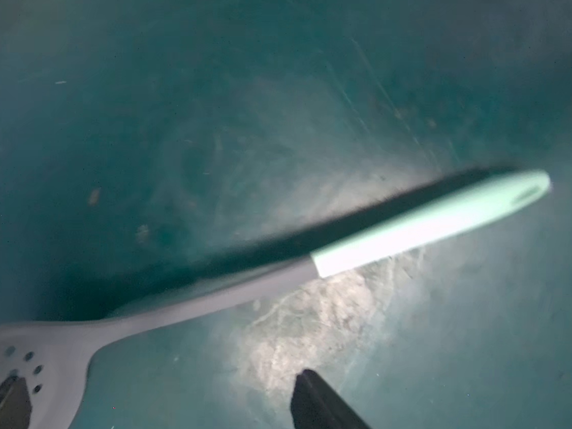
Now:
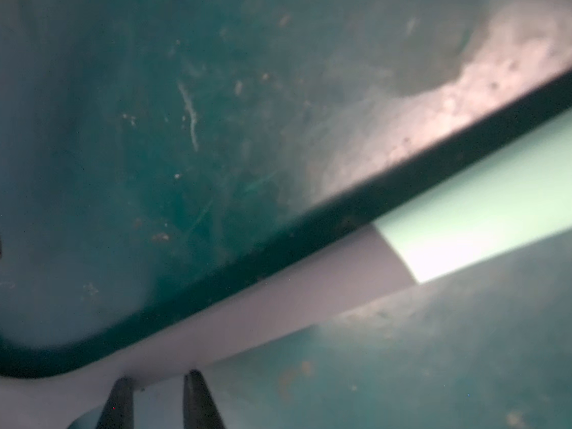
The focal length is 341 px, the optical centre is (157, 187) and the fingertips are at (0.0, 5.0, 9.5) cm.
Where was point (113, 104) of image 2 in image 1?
[183, 134]
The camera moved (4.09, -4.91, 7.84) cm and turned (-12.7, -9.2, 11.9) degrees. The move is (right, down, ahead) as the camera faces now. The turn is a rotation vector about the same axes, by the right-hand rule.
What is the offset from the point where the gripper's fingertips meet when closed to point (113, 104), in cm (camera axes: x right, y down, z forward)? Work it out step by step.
Same point in image 1: (183, 134)
Lens distortion: small
Without the rotation = (183, 134) rotated by (12.7, 9.2, -11.9) degrees = (222, 40)
Disparity in x = 222 − 113 = 109 px
Pixels from centre = 222 − 157 = 65 px
Depth = (focal length × move right − pixels from centre × move ahead) ÷ disparity = (341 × 4.09 − 65 × 7.84) ÷ 109 = (1394.69 − 509.6) ÷ 109 = 885.09 ÷ 109 = 8.1 cm
Right of the camera ≈ -1.0 cm
Down from the camera ≈ -1.8 cm
Offset = (right, down, depth) − fingertips = (-1.0, -1.8, 8.1) − (0.0, 5.0, 9.5) = (-1.0, -6.8, -1.4) cm
Between the fingers? no
